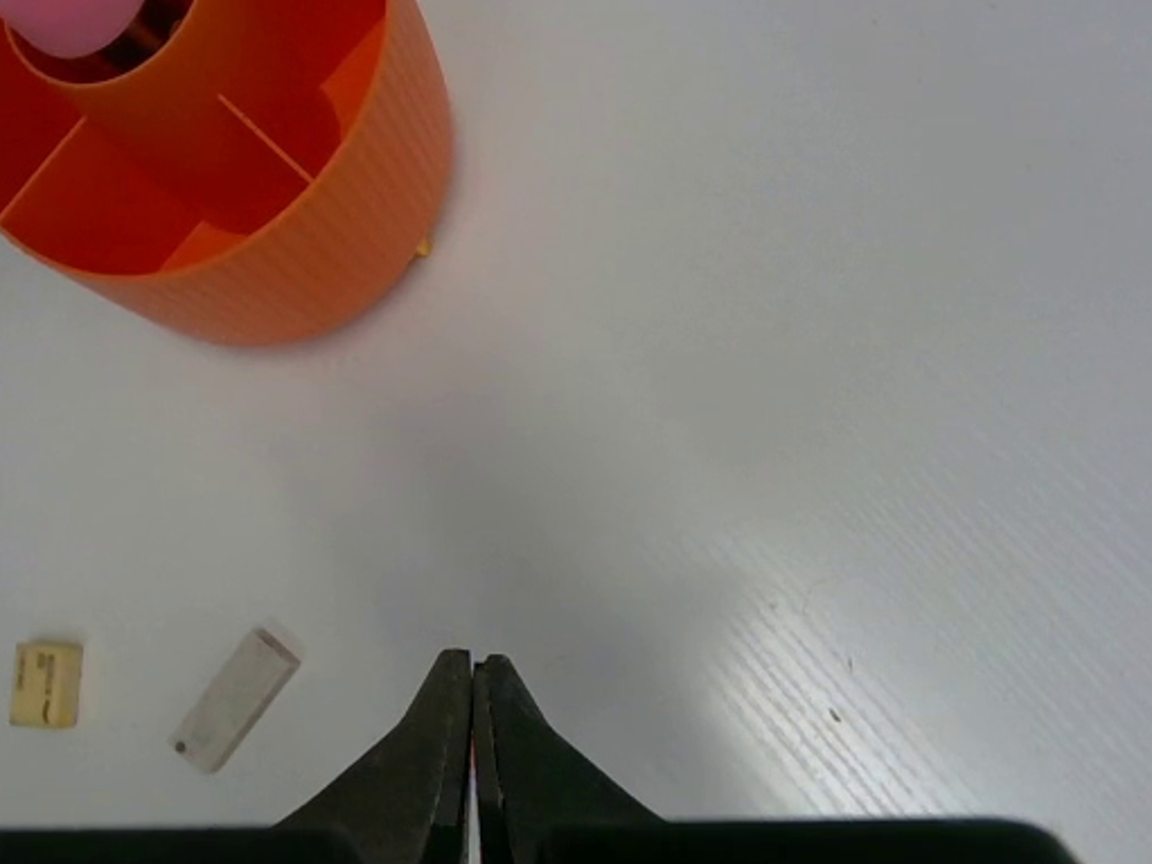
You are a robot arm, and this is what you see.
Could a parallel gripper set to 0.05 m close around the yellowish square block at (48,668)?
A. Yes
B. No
A.
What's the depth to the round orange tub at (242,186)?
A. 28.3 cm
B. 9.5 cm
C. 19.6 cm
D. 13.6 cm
A.
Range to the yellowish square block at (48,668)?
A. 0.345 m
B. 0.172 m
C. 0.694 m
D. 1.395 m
A.
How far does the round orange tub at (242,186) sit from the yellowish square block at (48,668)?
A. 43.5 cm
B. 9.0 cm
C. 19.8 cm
C.
